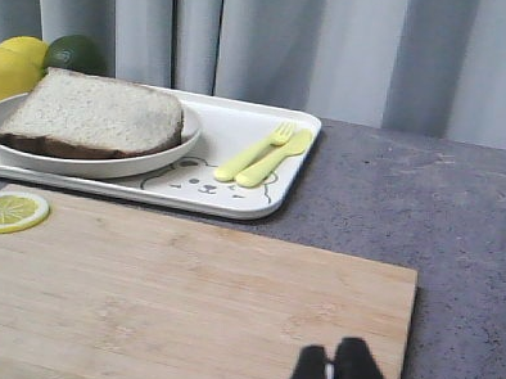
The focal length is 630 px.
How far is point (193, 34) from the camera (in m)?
0.778
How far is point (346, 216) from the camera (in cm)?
55.4
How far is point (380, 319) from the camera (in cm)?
39.9
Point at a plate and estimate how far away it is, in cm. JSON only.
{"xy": [113, 167], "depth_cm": 53.4}
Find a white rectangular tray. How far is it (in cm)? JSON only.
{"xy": [184, 185], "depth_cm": 56.1}
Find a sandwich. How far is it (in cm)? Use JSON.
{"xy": [76, 114], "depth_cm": 55.3}
